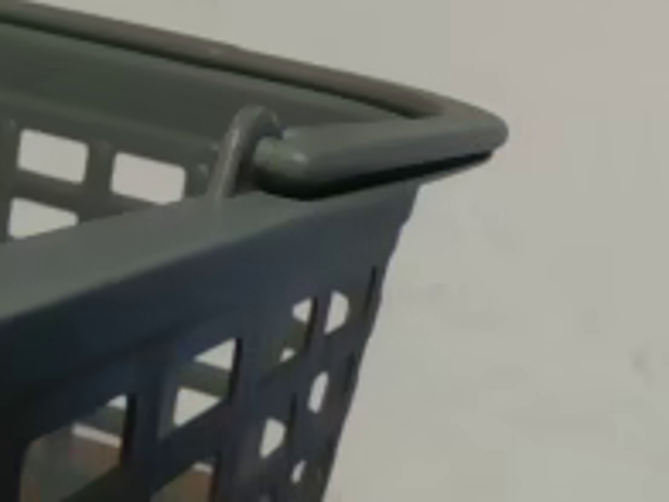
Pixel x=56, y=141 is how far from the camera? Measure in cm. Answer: 37.3
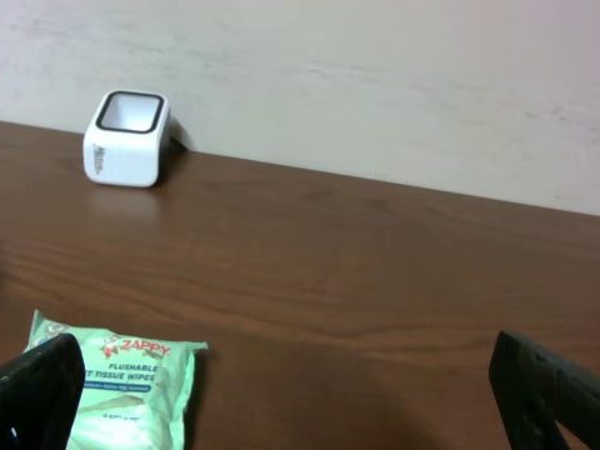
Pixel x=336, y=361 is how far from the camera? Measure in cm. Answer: 30.6
